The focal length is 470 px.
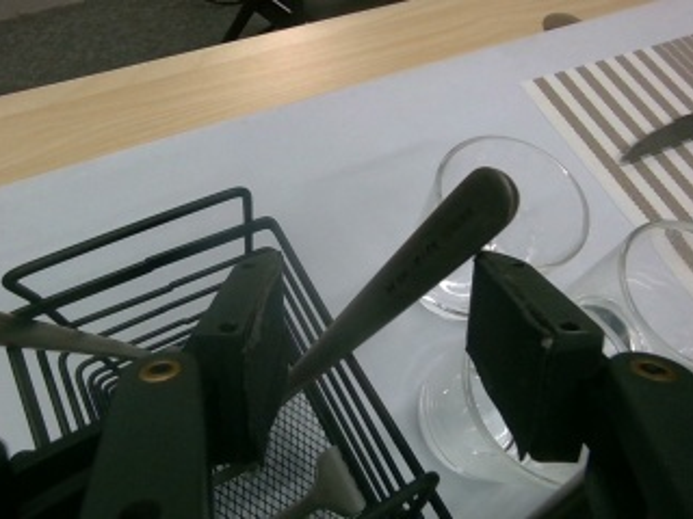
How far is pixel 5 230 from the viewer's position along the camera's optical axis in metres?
0.264

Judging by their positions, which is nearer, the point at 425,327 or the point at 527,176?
the point at 527,176

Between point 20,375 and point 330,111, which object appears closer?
point 20,375

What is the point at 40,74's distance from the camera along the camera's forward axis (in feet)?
3.712

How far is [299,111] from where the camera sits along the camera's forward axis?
0.335 meters

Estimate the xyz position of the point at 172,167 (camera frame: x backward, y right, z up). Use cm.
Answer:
(-29.8, -11.2, 5.9)

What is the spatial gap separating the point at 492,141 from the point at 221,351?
20.0cm

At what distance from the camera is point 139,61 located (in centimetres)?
119.9

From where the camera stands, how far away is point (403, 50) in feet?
1.336

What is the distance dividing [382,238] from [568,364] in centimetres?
22.9

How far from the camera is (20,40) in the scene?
117.3 centimetres

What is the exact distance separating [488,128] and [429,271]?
28.1 cm

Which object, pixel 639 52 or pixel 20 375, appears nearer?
pixel 20 375

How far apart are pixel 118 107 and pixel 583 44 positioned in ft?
1.274

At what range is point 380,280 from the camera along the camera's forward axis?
114 millimetres

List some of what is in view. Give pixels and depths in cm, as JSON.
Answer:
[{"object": "basket", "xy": [146, 264], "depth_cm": 13.4}, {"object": "silver utensil handle", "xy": [442, 232], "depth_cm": 9.9}]

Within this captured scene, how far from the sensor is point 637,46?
420 mm

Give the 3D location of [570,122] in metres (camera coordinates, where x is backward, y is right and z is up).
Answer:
(-0.365, 0.173, 0.106)
